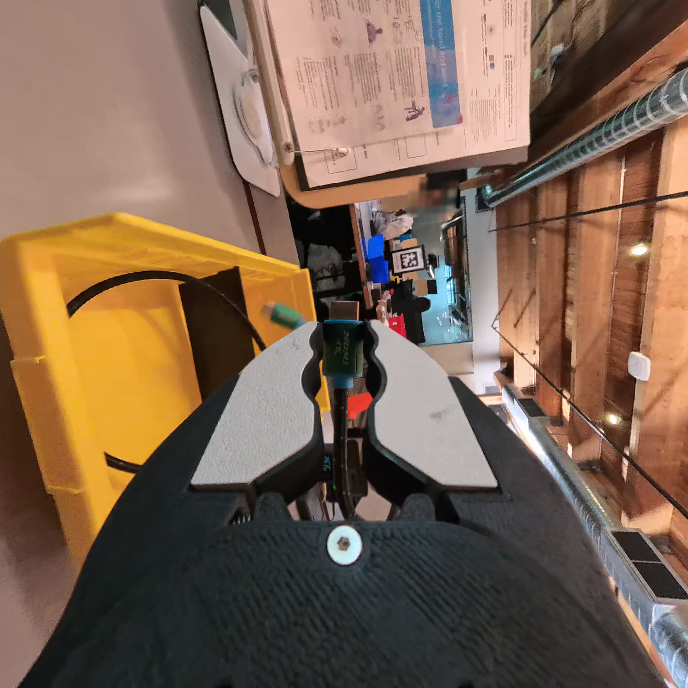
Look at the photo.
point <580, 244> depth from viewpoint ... 364 cm.
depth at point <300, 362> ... 10 cm.
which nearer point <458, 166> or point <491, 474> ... Point <491, 474>.
